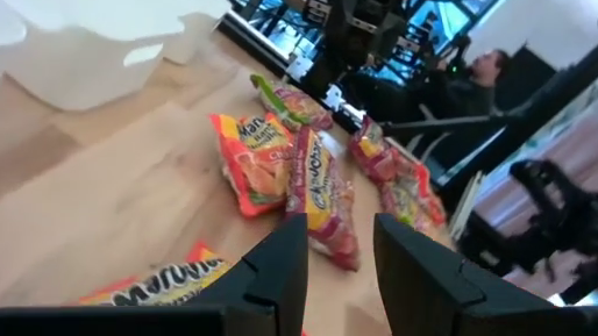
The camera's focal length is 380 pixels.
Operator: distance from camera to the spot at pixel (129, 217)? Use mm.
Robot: Estimated at 275 millimetres.
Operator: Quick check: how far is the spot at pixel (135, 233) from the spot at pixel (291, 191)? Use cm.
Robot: I get 14.7 centimetres.
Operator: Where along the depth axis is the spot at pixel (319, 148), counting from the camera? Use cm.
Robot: Its depth is about 41.2 centimetres.
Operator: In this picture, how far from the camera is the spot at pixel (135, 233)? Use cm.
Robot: Looks like 26.9 centimetres.
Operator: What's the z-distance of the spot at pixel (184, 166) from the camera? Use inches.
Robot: I'd estimate 14.0 inches.
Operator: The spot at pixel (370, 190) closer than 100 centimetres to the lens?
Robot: Yes.
